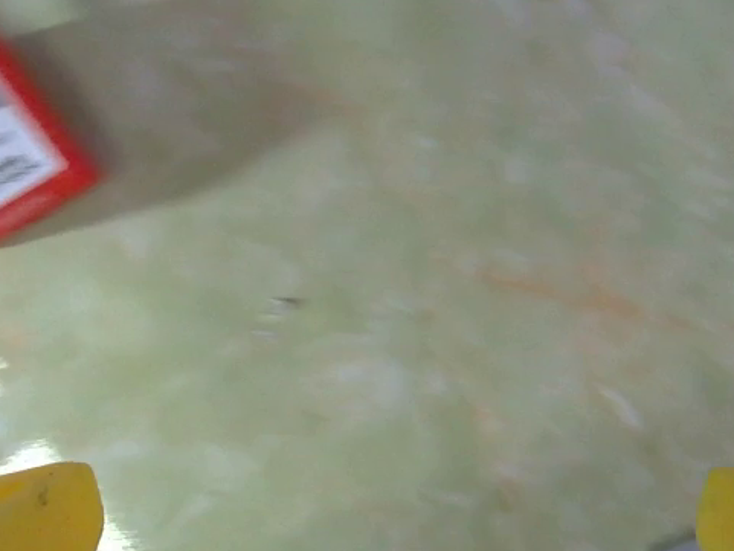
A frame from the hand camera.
Operator: Compute the depth of the spot at pixel (218, 344) in camera coordinates. Give it in cm.
Robot: 19.0 cm.
Operator: How far do you reckon the spot at pixel (301, 116) is from the spot at pixel (487, 29)? Give it in cm.
Robot: 7.2 cm.
Operator: What distance separates the spot at pixel (225, 234) from the camera? Give it in cm.
Robot: 18.6 cm.
Operator: dist the spot at pixel (609, 278) to the spot at pixel (432, 464)? Give it in cm.
Robot: 9.8 cm.
